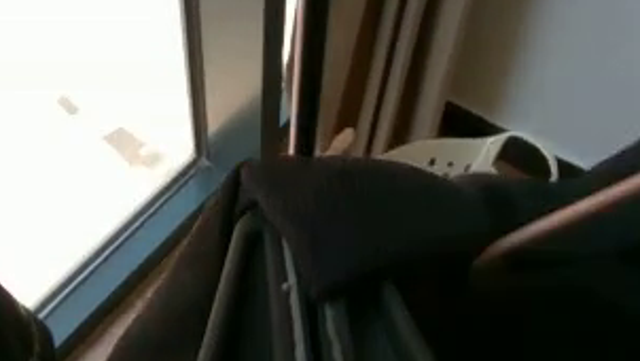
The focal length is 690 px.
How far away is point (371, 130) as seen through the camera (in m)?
1.54

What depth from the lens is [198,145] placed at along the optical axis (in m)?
1.54

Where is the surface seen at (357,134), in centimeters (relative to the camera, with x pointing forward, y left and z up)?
(157.2, -7.8, 9.8)

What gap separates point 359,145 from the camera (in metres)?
1.57

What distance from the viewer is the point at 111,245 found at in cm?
146.3

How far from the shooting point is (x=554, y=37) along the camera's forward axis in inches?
54.99

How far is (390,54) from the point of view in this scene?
1374 mm

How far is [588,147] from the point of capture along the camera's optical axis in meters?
1.52

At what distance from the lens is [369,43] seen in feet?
4.46

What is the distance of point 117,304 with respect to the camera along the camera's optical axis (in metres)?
1.40
